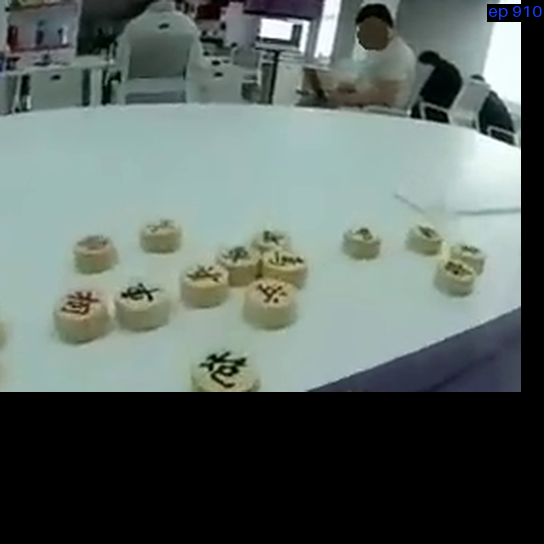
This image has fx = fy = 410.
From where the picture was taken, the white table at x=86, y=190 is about 33.2 cm away.
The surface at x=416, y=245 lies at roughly 27.3 cm from the camera.
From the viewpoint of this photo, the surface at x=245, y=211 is 31.2 cm away.
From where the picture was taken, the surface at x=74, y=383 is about 13.8 cm away.
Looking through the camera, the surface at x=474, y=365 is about 15.8 cm away.
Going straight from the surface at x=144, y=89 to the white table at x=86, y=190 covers 225.8 cm.
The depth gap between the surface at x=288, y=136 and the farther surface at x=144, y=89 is 181.0 cm.
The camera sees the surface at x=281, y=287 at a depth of 19.7 cm.
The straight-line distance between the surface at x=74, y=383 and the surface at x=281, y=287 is 11.0 cm.
